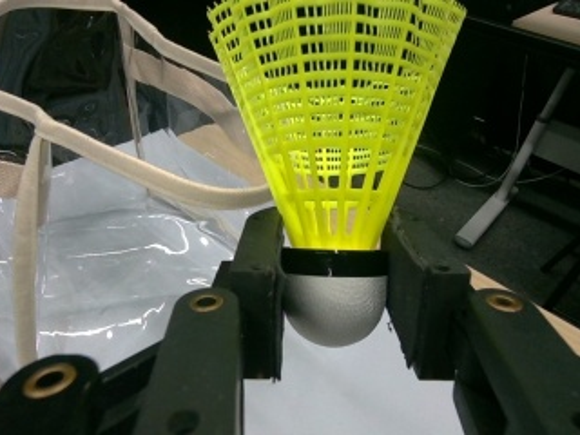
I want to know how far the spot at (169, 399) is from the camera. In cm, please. That's 4.9 cm.
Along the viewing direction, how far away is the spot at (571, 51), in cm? That's 75.7 cm.
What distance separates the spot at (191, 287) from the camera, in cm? Depth: 36.9 cm.
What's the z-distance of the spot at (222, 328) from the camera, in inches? It's about 2.5 in away.
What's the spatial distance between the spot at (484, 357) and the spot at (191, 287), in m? I get 0.334 m.
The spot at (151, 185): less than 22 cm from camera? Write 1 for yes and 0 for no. 1
